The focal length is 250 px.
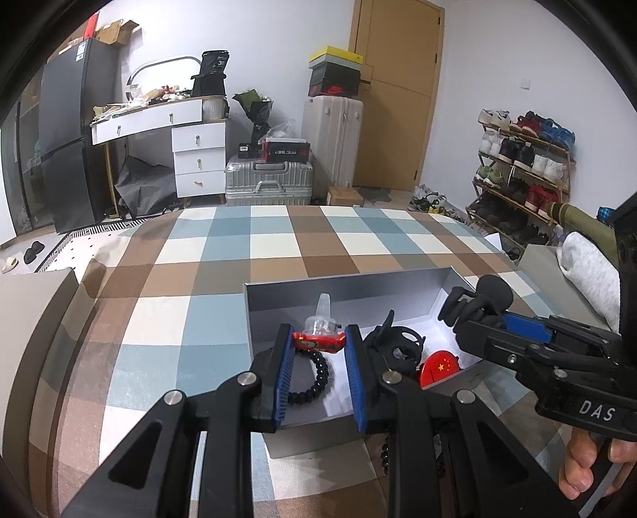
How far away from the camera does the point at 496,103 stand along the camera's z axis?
3.585 feet

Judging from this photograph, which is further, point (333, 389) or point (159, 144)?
point (159, 144)

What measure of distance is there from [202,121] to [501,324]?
1537mm

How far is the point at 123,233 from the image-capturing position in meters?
0.29

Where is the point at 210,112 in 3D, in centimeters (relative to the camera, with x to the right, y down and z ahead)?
(-62.3, -91.9, 108.9)

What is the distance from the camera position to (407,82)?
1.54 metres

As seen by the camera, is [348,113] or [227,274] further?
[348,113]

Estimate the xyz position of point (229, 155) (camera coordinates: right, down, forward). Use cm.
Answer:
(-55.8, -73.1, 134.4)

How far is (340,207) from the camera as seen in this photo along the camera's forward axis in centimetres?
45.8

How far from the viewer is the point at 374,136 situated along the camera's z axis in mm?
1810

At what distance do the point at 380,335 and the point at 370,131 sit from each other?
205.8 centimetres

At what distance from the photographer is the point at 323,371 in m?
0.17

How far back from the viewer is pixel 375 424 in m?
0.06

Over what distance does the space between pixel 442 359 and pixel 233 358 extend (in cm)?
16.2

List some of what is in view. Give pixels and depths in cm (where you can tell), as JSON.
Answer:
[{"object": "red star badge", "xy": [440, 367], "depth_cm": 15.9}, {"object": "black bead bracelet", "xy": [315, 375]}, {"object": "grey open box", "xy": [346, 287], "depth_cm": 17.8}]

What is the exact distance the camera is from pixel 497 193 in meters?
1.13

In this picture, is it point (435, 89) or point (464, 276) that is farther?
point (435, 89)

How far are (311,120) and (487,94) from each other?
1385 mm
